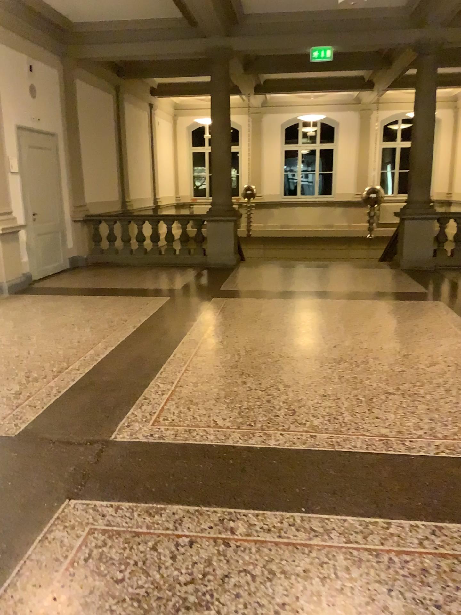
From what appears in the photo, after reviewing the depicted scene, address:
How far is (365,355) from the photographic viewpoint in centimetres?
408

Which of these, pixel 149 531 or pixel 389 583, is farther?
pixel 149 531

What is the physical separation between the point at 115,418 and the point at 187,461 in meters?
0.71

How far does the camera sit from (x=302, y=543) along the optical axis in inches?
78.7

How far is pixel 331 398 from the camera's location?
3326 millimetres

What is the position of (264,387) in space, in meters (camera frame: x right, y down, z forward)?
(0.24, 0.60, 3.55)

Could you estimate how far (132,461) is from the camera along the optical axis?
8.48 feet

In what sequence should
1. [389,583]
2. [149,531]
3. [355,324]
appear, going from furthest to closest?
1. [355,324]
2. [149,531]
3. [389,583]

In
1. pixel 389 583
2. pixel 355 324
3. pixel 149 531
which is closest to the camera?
pixel 389 583

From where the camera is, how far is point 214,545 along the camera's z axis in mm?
2002

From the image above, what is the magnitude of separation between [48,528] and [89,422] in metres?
0.97

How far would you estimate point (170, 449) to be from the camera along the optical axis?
2.70 m

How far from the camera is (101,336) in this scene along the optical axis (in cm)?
464

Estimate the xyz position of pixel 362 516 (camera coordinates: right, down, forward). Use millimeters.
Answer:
(556, 902, 2139)

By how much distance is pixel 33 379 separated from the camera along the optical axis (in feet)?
12.2

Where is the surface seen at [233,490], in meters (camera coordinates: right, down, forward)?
(0.02, 0.86, 2.34)

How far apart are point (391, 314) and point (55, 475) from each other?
3.56 metres

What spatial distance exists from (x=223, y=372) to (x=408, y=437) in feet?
4.79

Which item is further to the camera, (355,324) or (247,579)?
(355,324)

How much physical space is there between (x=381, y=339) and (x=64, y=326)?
2947mm

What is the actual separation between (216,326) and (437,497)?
111 inches

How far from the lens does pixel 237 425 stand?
9.82ft
